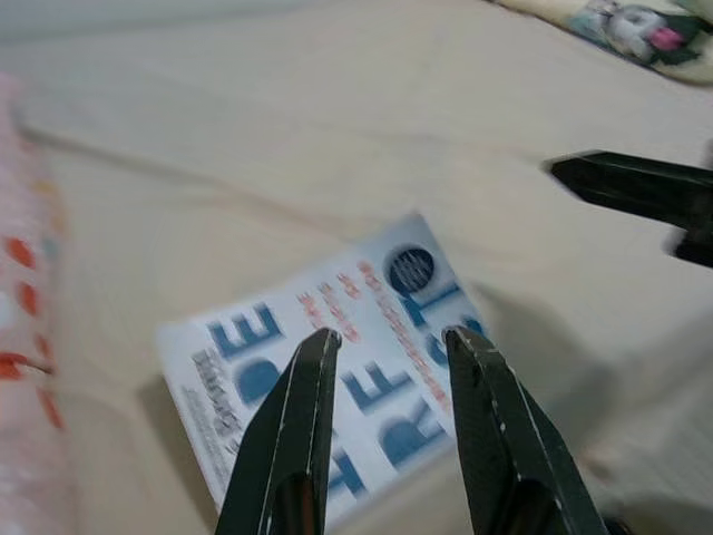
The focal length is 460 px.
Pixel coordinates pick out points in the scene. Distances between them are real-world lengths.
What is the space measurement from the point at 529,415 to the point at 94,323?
33.8 cm

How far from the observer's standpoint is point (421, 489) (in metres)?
0.264

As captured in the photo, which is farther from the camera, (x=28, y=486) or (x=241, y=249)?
(x=241, y=249)

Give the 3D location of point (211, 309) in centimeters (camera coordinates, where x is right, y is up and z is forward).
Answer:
(-11.0, -3.2, 34.3)

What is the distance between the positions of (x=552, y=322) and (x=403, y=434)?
0.154 metres

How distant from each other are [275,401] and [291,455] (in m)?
0.012

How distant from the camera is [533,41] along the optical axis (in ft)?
2.701

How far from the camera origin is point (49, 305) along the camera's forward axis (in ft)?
0.985

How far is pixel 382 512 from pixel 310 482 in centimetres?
21.4

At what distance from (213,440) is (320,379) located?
0.194m

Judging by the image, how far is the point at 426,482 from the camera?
0.266 m

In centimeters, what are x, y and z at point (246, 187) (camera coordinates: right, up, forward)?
(-11.0, 7.8, 45.4)

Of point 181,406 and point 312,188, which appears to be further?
point 312,188

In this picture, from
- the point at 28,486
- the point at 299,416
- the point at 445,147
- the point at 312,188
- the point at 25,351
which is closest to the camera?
the point at 299,416

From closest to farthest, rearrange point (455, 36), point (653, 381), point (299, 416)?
point (299, 416) → point (653, 381) → point (455, 36)

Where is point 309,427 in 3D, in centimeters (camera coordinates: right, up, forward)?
(-0.8, -2.6, 7.5)

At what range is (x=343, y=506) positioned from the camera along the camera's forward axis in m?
0.251

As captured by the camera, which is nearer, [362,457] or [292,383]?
[292,383]

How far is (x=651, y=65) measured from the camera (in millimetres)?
767

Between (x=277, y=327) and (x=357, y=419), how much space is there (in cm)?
7.6

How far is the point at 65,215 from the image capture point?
16.57 inches

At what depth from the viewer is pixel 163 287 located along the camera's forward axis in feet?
1.177

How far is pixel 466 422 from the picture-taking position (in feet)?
0.303
